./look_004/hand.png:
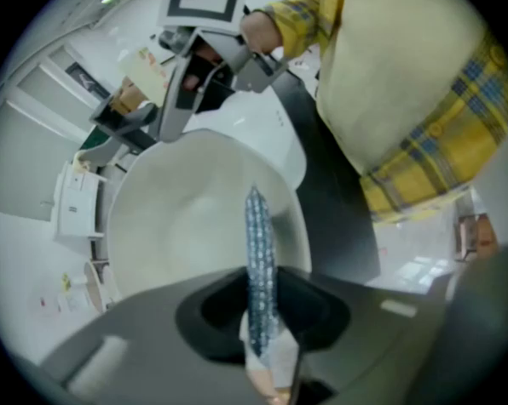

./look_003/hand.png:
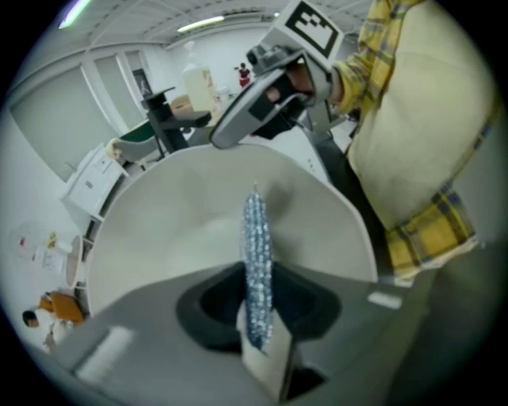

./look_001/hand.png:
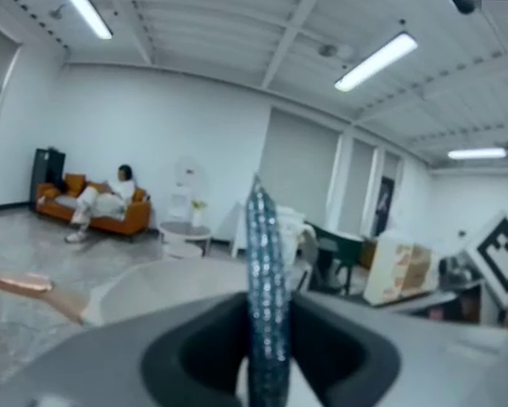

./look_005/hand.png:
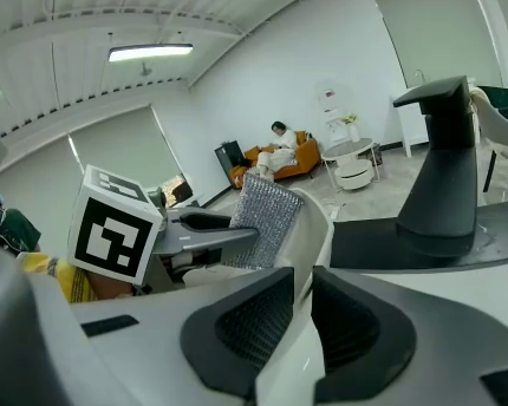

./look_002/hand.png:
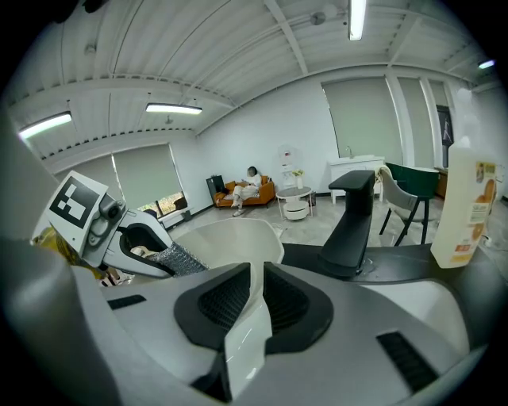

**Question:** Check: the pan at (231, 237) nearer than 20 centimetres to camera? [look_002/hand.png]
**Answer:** No.

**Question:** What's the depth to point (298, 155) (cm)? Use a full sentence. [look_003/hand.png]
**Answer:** Point (298, 155) is at a depth of 32.6 centimetres.

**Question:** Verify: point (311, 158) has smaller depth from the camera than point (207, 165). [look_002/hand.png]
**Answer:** Yes.

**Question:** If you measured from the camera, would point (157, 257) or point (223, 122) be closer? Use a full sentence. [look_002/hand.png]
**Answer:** Point (157, 257) and point (223, 122) differ in depth, and the closer of them is point (157, 257).

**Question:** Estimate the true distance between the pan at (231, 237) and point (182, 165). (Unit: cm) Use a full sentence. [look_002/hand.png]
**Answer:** The Euclidean distance from the pan at (231, 237) to point (182, 165) measures 397.7 centimetres.

